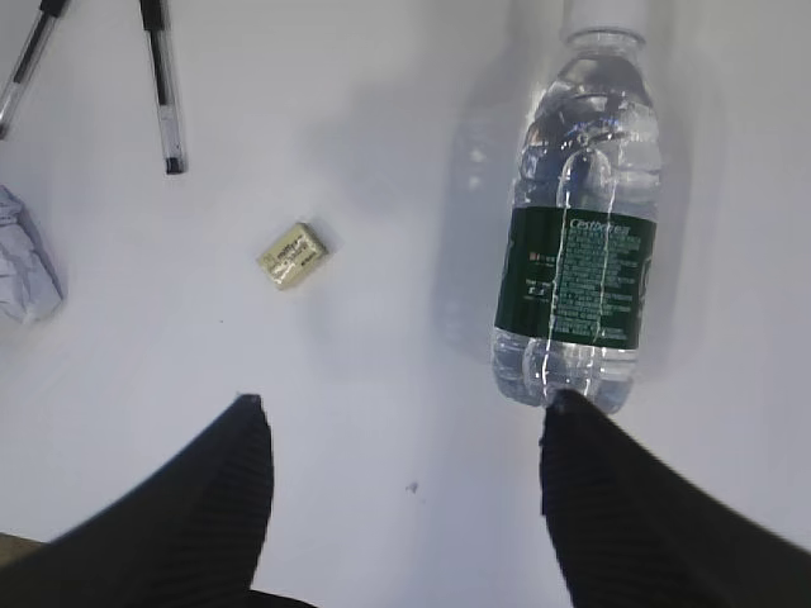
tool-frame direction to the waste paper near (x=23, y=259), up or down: Down.
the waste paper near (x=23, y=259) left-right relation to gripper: Left.
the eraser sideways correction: Left 0.053 meters.
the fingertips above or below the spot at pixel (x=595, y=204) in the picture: Below.
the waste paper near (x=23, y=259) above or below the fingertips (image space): Above.
